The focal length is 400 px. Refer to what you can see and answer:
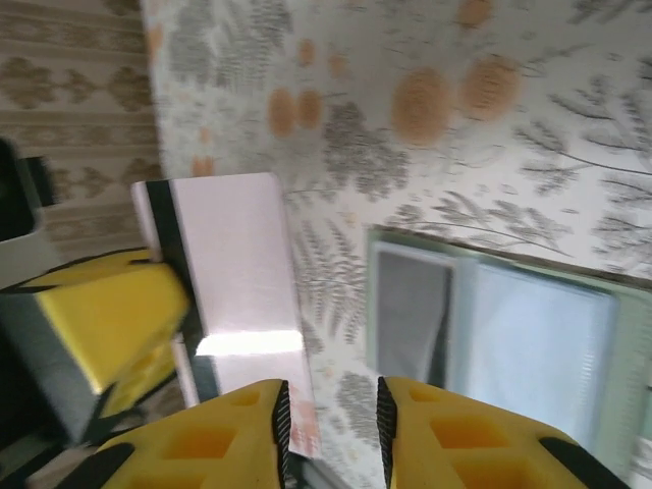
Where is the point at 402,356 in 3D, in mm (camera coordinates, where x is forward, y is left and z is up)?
(254, -47, -71)

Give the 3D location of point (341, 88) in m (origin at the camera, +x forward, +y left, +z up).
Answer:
(0.270, -0.009, 0.106)

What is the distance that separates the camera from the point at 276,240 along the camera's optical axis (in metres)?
0.10

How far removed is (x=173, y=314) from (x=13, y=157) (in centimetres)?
11.0

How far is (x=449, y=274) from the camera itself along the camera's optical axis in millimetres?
220

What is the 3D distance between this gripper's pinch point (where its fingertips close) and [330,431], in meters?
0.30

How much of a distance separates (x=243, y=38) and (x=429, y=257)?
271 millimetres

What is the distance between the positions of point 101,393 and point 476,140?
19.0 centimetres

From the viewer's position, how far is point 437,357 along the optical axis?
231 millimetres

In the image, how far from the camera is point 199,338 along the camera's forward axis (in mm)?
126

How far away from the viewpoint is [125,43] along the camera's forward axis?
61.9 cm

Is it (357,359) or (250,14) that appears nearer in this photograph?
(357,359)

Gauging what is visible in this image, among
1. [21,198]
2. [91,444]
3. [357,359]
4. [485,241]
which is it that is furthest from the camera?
[357,359]

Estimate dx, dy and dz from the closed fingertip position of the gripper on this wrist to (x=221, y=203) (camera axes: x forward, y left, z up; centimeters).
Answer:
(1.2, 2.9, 4.6)

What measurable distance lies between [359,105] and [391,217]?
7.6cm

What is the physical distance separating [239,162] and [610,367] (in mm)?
349

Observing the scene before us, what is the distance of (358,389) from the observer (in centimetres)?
31.5

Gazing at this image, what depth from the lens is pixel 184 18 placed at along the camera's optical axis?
0.46 metres

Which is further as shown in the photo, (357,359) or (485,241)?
(357,359)

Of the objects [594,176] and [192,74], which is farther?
[192,74]

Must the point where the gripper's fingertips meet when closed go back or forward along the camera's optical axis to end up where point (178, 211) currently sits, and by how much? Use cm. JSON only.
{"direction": "forward", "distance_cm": 1.9}

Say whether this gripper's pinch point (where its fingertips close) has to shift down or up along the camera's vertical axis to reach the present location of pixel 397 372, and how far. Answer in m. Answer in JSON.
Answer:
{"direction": "down", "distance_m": 0.048}

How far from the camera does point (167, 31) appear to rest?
1.675ft

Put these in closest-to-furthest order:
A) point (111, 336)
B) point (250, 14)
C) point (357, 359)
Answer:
point (111, 336) → point (357, 359) → point (250, 14)

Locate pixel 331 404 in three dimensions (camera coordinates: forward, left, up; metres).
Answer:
(0.350, -0.002, -0.142)

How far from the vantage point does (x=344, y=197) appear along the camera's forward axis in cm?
28.7

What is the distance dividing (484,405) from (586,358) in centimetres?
13.3
